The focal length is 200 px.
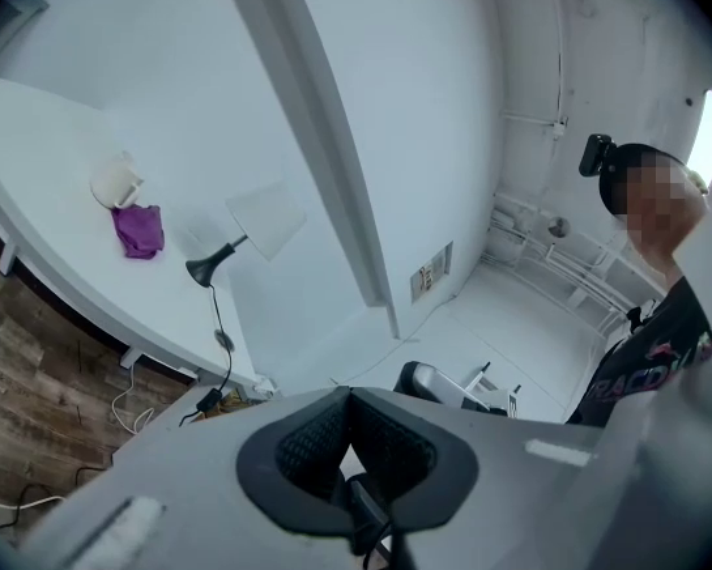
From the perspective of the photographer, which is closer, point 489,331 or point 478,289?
point 489,331

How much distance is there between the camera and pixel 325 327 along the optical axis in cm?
137.2

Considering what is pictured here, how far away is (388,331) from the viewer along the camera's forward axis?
186.8 cm

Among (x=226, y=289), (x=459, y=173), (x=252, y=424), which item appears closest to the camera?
(x=252, y=424)

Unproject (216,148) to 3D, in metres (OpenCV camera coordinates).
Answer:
(-0.473, -0.478, 0.512)

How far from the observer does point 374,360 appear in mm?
1942

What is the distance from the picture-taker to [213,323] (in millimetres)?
400

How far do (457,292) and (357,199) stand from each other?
186.8cm

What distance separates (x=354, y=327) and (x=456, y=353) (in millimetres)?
1135

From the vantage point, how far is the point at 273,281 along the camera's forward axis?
3.073 ft

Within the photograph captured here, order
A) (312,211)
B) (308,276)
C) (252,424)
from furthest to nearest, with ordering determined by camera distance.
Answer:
(308,276)
(312,211)
(252,424)

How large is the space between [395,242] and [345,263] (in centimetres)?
31.4

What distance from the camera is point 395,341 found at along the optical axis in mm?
2023

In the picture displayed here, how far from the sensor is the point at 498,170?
151.3 centimetres

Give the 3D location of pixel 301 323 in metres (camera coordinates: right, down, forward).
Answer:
(-0.347, 0.244, 1.206)

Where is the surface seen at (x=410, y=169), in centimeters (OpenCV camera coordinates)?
(28.3, -58.9, 91.8)

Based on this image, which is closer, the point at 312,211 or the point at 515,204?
the point at 312,211

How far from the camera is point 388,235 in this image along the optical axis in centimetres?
106.2

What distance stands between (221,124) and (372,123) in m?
0.565

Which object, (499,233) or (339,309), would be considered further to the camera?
(499,233)

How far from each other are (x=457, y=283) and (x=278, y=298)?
195.8 cm

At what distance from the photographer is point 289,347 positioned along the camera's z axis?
1244 millimetres

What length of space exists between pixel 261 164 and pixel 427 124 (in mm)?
825
